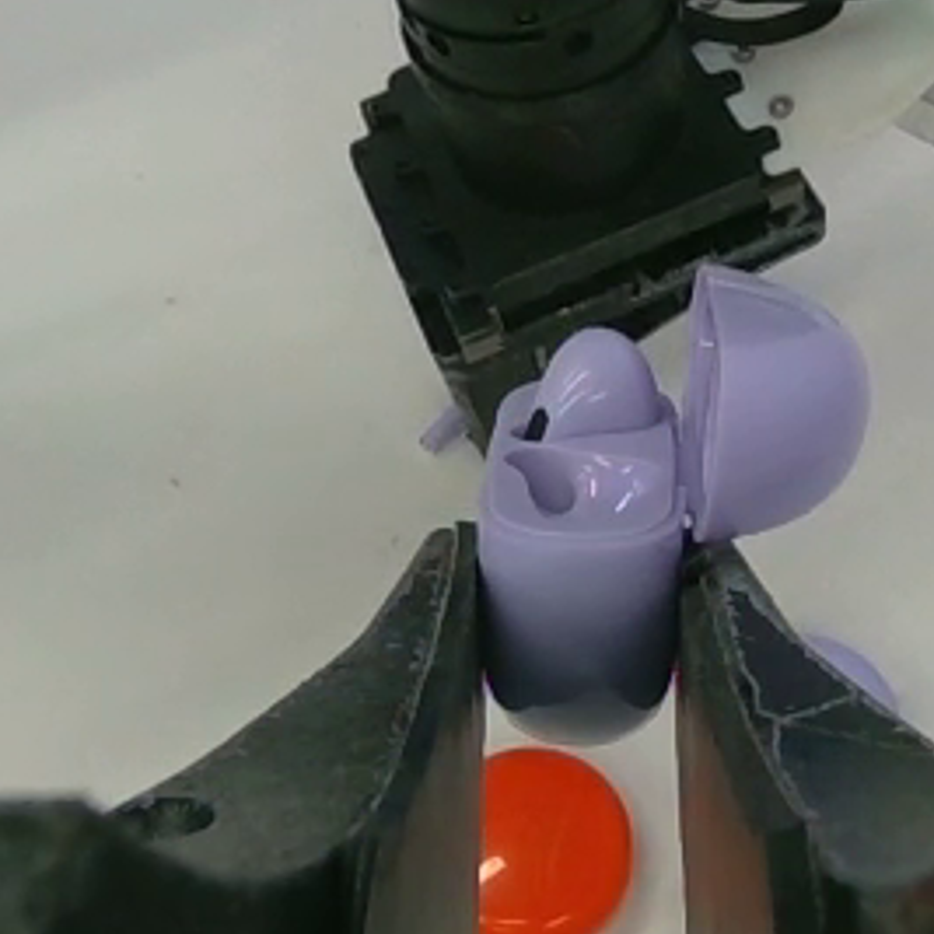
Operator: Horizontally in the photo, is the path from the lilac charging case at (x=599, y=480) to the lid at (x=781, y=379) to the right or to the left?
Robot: Right
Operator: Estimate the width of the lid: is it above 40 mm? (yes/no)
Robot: No
